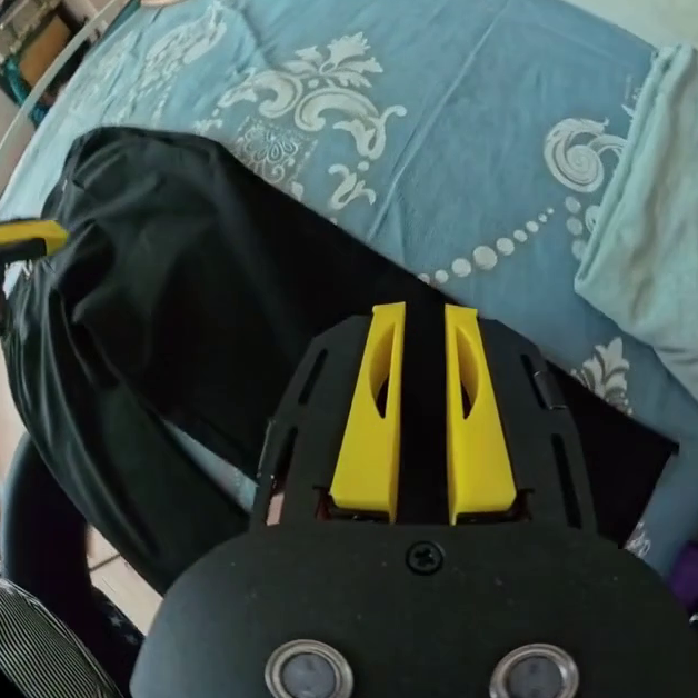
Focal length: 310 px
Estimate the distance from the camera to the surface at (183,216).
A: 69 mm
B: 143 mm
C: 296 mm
C
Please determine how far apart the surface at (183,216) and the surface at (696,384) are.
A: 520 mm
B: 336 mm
A
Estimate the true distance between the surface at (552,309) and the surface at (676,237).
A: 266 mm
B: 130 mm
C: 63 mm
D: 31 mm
B
